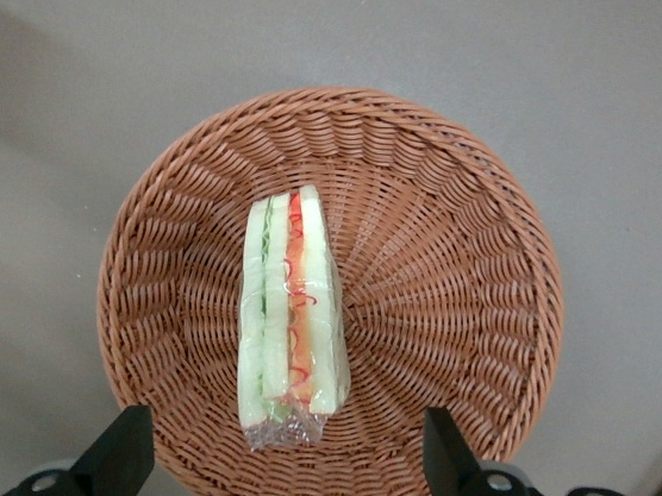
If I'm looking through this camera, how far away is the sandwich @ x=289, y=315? 24.2 centimeters
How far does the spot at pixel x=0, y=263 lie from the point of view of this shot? 34.9 centimeters
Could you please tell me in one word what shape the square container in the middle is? Round
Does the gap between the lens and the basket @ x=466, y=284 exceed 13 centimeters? yes
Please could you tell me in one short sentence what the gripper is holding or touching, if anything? The gripper isn't holding anything.
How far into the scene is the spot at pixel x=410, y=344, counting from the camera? 32.5 centimeters
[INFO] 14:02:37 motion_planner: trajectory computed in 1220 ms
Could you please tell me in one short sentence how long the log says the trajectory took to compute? The trajectory took 1220 ms to compute.
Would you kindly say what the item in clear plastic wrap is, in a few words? A wrapped sandwich
